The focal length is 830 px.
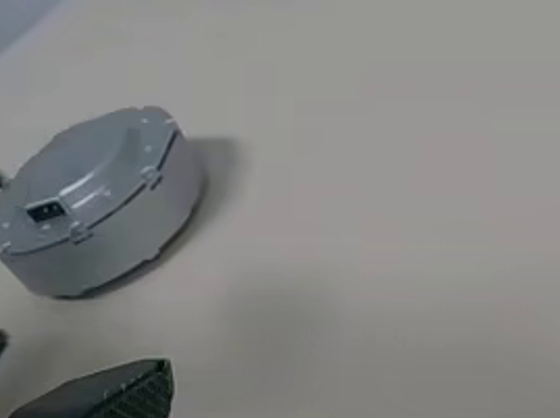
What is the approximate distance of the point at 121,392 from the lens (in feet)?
0.29

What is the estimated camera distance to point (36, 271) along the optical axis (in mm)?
349

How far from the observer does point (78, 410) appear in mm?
77

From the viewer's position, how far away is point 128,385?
0.09 metres

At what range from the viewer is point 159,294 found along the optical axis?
332 mm

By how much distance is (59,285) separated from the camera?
0.35m

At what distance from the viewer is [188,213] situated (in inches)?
14.13
